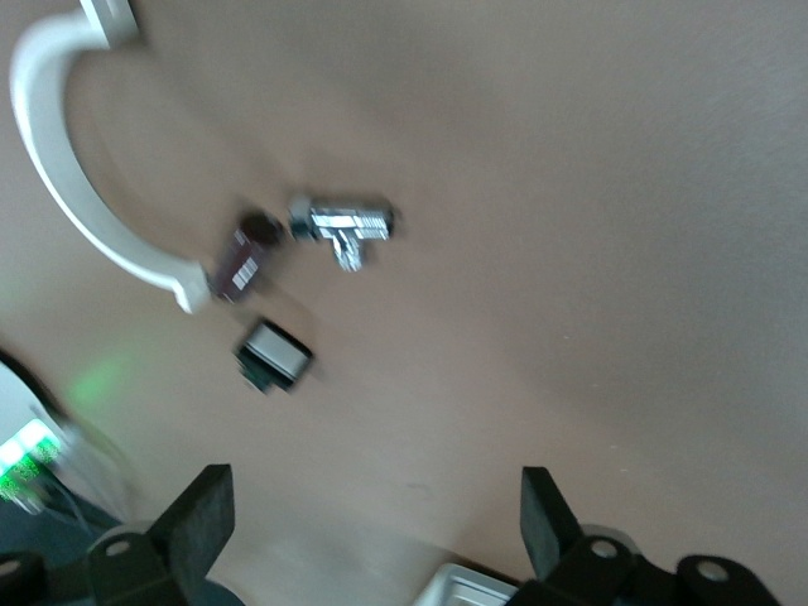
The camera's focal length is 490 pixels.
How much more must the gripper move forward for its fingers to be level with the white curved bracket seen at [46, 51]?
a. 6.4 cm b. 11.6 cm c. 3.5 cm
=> b. 11.6 cm
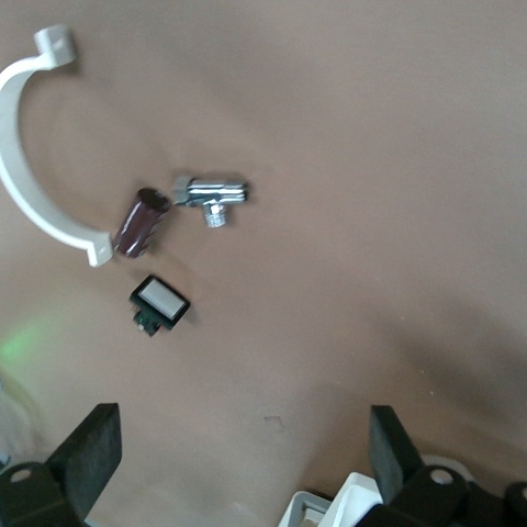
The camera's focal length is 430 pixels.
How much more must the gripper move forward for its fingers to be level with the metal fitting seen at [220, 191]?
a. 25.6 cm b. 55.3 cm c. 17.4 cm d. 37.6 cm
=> c. 17.4 cm
